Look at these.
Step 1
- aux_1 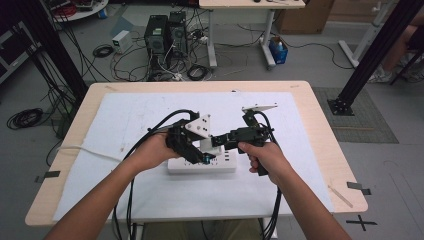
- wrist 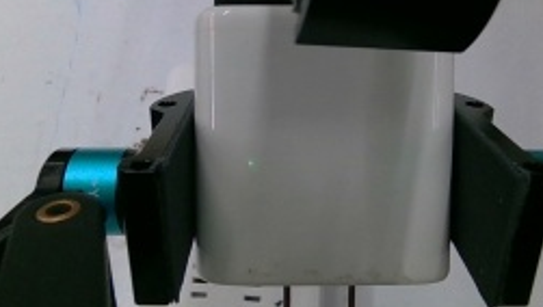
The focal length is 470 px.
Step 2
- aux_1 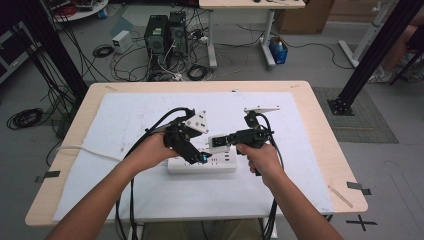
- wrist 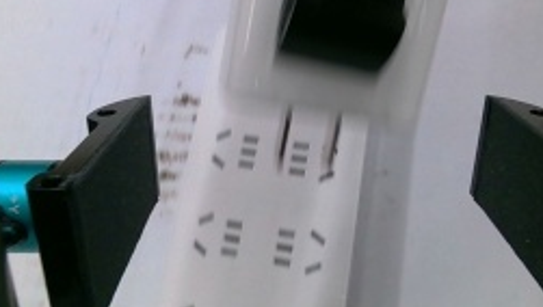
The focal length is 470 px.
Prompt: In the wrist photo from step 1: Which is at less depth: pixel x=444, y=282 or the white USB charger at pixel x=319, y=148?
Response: the white USB charger at pixel x=319, y=148

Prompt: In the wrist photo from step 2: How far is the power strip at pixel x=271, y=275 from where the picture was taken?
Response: ~21.6 cm

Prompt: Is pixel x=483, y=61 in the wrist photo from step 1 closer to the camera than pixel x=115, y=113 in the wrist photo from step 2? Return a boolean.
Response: false

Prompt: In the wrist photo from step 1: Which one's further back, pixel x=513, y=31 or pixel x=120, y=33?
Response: pixel x=120, y=33

